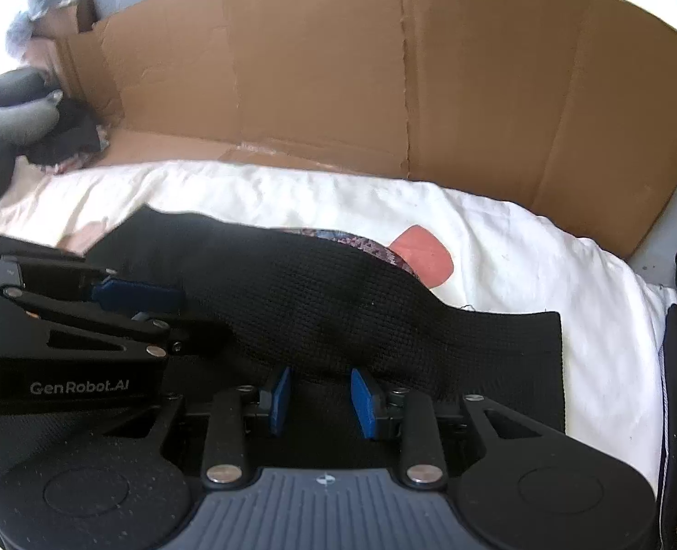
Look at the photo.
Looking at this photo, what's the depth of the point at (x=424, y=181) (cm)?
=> The camera is 28.8 centimetres from the point at (x=424, y=181).
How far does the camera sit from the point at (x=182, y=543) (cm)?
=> Estimated at 3.4 centimetres.
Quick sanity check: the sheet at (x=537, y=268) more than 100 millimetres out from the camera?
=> yes
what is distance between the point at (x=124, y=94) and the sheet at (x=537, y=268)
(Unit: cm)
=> Best guess: 61.0 centimetres.
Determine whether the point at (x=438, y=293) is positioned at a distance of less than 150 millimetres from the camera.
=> no
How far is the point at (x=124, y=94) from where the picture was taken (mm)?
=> Close to 422 millimetres.
